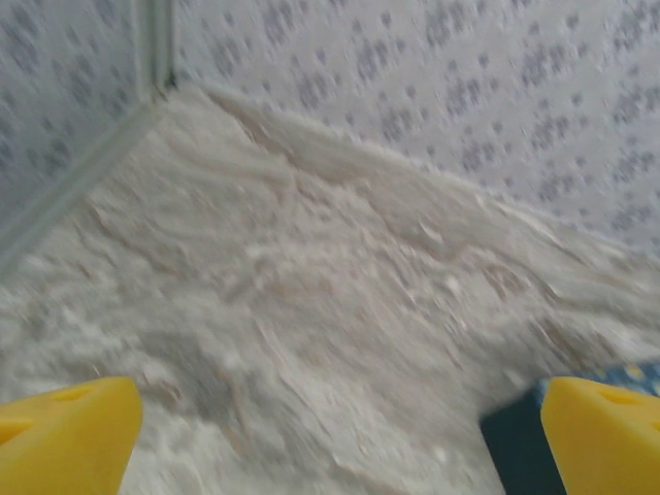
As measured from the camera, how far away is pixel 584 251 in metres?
0.529

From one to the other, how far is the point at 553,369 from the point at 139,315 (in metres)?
0.382

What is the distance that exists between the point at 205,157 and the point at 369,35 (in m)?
0.230

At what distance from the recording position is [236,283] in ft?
1.165

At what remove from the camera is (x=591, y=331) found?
0.442 metres

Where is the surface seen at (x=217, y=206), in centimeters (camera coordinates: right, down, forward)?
(-11.7, -4.1, 40.1)

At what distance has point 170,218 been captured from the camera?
37.7 cm

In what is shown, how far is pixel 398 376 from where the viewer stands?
1.127 feet

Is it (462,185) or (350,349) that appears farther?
(462,185)

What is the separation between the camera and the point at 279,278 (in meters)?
0.370

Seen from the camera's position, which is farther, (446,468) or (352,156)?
(352,156)

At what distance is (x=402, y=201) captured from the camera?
0.486 meters

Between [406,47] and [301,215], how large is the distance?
0.743 feet

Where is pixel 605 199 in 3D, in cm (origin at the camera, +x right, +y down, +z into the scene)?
(36.3, -6.5, 53.7)

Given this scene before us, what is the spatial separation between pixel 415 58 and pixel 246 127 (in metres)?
0.213

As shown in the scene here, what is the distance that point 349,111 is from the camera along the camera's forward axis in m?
0.527

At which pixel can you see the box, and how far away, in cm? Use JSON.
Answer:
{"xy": [516, 444], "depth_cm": 29.6}

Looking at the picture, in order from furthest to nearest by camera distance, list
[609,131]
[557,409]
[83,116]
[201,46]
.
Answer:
[201,46] → [609,131] → [83,116] → [557,409]
